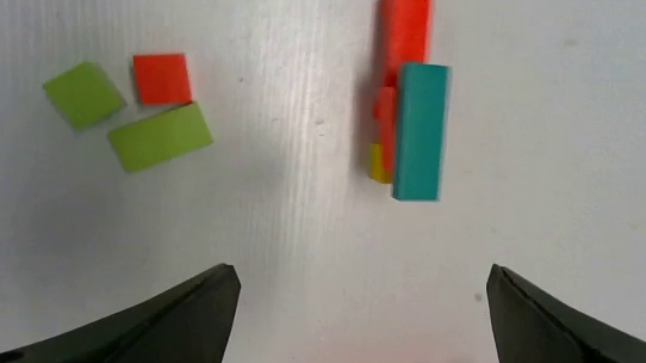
> From the camera's view, which side of the green block at [147, 142] should you push, right or left, to slide it away from the teal bar at [422, 86]?
Right.
> On a round trip from its current spot to the green block at [147, 142] and back, does the gripper's outbound leg head left in the camera view?
Yes.
> Suppose the teal bar at [422, 86] stays put and the red block at [162, 82] gets nudged toward it. Seen from the camera, does the red block at [162, 82] slide left or right?
Right.
